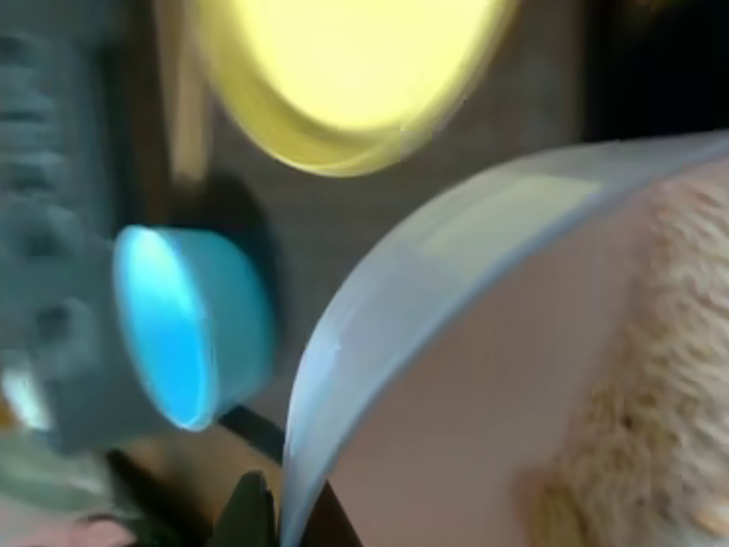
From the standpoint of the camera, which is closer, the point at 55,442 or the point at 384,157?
the point at 384,157

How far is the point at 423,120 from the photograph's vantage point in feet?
0.758

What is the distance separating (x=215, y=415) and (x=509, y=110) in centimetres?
21.9

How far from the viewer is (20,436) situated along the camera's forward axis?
3.101 ft

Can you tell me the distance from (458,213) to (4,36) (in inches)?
16.07

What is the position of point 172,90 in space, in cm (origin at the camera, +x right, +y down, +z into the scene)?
(-12.0, -11.5, 38.8)

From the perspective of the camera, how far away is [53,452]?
1.525ft

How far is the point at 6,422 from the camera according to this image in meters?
0.929

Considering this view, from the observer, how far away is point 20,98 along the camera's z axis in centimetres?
40.3

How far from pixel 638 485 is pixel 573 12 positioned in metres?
0.128

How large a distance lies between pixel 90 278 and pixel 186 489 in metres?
0.200

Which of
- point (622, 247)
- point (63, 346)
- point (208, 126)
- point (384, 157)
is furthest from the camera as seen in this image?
point (63, 346)

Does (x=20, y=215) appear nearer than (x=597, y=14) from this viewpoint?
No

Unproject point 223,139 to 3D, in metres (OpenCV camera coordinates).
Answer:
(-0.080, -0.076, 0.353)

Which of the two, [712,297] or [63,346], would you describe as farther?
[63,346]

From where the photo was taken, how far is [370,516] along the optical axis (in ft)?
0.418

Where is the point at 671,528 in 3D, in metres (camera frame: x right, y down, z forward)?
(0.064, 0.054, 0.143)

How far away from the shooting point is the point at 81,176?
43.7 centimetres

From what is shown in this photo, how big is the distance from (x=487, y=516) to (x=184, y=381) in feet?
0.954

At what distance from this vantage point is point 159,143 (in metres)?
0.419

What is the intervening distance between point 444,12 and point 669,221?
0.411ft

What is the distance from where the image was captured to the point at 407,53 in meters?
0.237

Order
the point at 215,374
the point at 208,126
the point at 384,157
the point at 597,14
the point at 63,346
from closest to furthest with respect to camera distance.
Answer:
the point at 597,14 → the point at 384,157 → the point at 215,374 → the point at 208,126 → the point at 63,346
